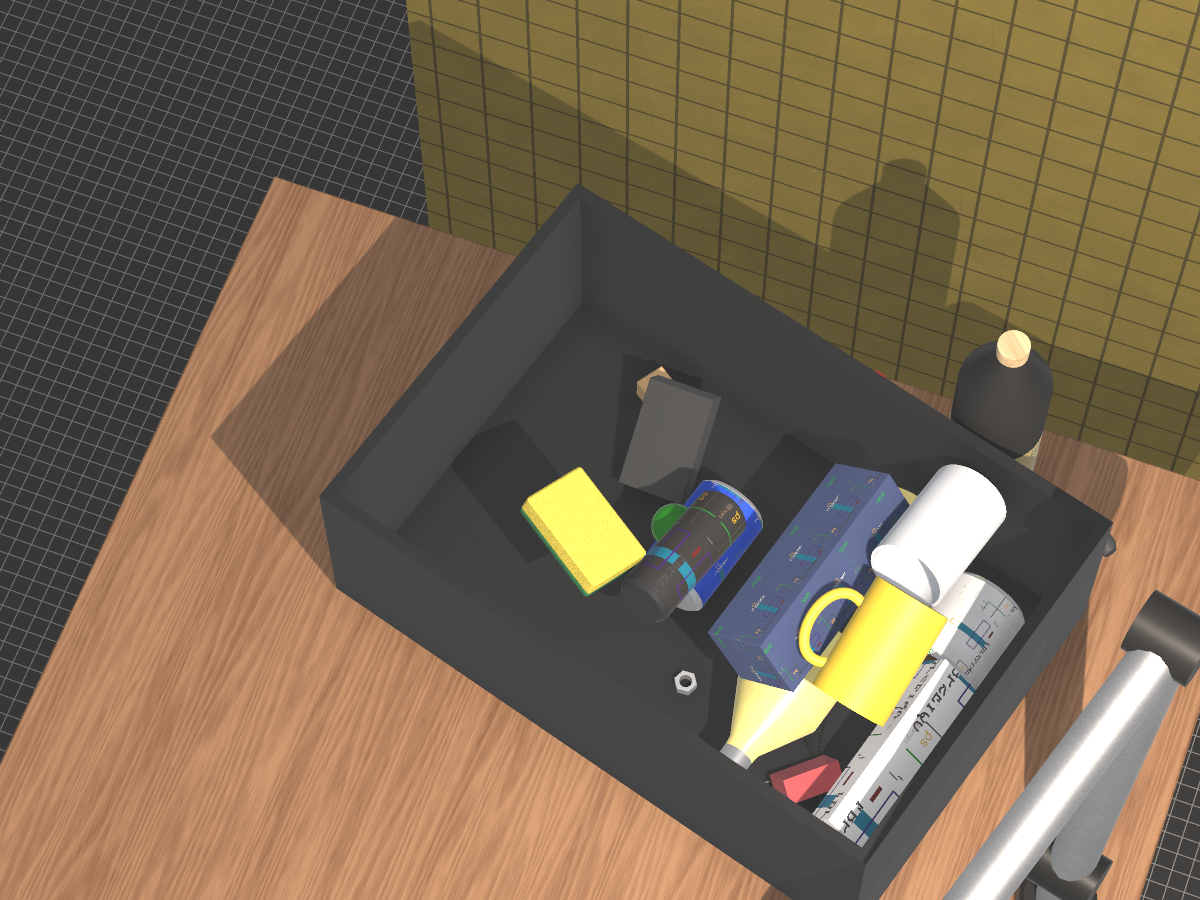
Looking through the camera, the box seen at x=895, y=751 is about 3.24 metres away.
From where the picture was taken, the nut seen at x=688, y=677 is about 3.40 metres away.
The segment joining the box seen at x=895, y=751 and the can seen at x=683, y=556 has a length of 0.26 metres.
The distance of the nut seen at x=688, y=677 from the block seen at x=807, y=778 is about 0.16 metres.
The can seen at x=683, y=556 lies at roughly 3.28 metres from the camera.
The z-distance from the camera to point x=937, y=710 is 3.26 metres.
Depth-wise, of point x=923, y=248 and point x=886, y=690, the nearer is point x=886, y=690.
